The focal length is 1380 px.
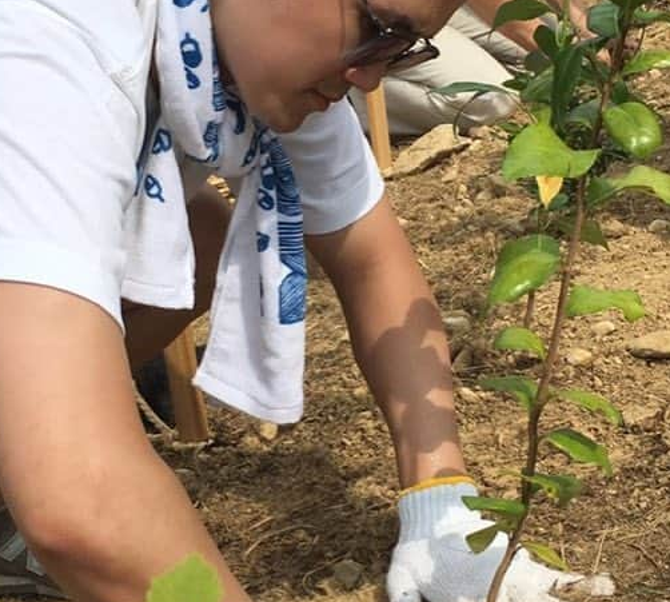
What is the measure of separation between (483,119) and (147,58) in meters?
2.60

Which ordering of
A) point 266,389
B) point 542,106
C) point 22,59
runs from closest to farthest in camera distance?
point 22,59 < point 542,106 < point 266,389

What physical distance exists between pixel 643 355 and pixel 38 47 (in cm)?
138

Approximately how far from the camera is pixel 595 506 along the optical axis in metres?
2.04

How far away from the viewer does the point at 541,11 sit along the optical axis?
1.52 m

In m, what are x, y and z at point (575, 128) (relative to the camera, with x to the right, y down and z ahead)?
(0.26, -0.19, 1.49)

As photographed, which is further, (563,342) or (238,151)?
(563,342)

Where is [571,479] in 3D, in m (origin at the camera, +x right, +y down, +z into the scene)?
(0.26, 0.20, 1.56)

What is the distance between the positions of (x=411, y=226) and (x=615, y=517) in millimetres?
1454

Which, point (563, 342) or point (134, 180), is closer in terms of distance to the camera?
point (134, 180)

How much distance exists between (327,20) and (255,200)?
43cm

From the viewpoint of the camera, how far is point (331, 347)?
2794mm

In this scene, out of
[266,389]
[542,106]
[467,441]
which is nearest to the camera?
[542,106]

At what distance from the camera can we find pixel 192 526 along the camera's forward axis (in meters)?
1.27

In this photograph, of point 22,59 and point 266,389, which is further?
point 266,389

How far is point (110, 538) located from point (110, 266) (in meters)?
0.25

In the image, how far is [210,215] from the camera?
2.04 m

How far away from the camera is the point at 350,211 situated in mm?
1918

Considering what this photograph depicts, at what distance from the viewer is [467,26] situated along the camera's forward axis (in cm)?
445

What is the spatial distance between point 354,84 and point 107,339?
0.44m

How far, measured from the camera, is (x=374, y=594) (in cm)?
195

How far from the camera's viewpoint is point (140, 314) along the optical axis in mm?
1949

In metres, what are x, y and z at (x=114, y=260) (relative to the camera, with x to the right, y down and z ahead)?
(-0.21, -0.04, 1.28)
